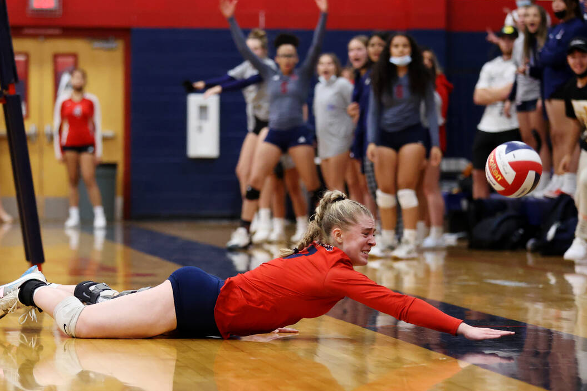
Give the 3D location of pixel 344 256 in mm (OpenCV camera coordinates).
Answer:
(209, 251, 6975)

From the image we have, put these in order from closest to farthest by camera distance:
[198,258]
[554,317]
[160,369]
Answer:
[160,369] → [554,317] → [198,258]

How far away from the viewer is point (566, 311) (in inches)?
355

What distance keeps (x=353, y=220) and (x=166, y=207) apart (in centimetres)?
1931

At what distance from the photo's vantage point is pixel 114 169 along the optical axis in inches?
978

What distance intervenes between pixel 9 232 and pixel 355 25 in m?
8.30

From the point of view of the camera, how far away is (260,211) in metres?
18.8

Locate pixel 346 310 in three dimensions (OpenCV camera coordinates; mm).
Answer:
(286, 620, 9147)

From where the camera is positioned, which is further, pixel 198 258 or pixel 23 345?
pixel 198 258

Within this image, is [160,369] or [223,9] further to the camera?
[223,9]

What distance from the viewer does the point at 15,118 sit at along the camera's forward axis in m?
9.90

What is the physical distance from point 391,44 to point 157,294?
7.62 meters

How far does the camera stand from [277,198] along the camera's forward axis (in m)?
18.9

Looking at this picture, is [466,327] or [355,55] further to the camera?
[355,55]

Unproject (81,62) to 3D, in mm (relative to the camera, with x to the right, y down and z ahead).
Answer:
(-3241, -2039, 25962)

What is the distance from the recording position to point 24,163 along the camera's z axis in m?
9.95

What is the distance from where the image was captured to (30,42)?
25671 mm

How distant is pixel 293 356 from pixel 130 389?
1.29 metres

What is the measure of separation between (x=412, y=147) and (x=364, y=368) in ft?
26.4

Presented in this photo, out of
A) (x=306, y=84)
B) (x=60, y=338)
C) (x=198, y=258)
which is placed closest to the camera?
(x=60, y=338)

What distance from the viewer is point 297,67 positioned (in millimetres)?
26467

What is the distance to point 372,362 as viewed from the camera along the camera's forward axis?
6381mm

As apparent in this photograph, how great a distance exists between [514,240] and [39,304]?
981 centimetres
